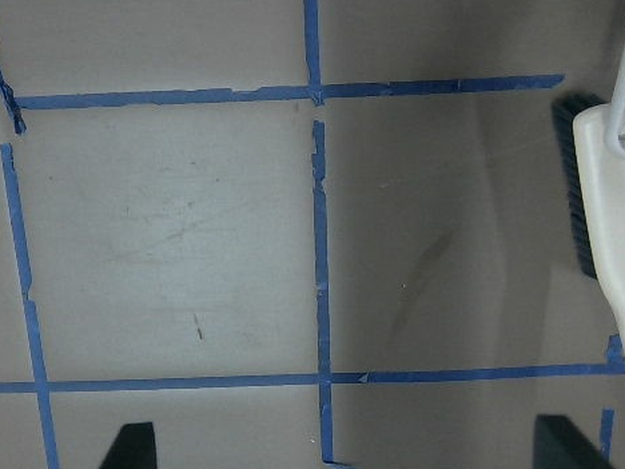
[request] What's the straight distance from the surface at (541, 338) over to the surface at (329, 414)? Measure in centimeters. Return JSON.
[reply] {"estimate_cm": 18.9}
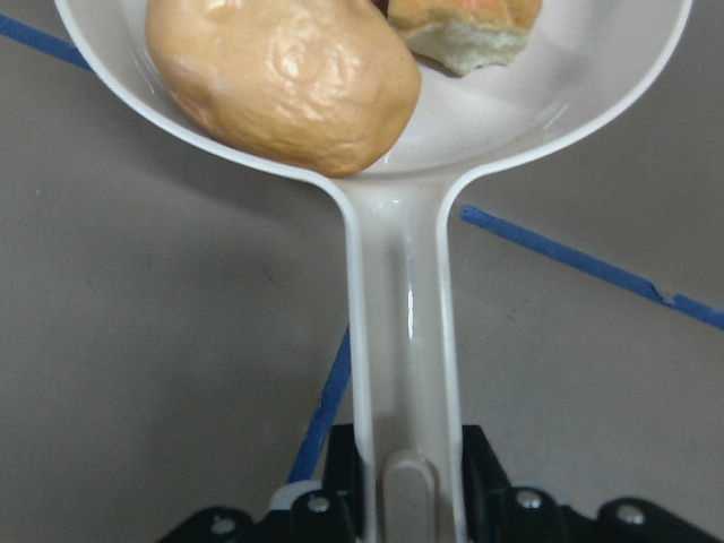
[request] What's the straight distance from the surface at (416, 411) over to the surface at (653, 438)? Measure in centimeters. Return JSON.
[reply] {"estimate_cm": 19.4}
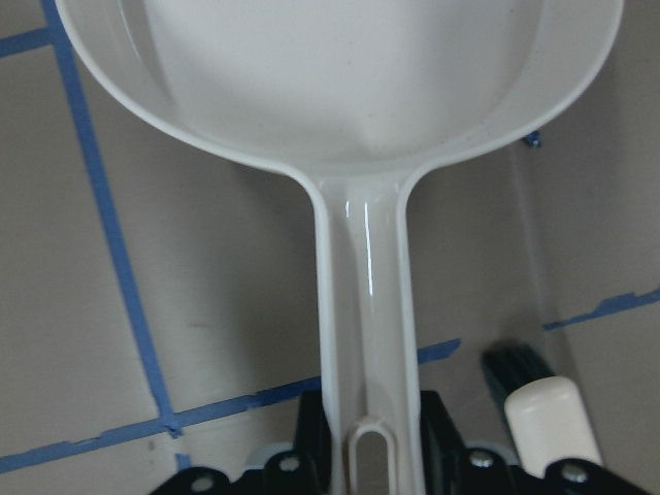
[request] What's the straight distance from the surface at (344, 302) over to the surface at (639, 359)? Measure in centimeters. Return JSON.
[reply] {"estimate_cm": 24.5}
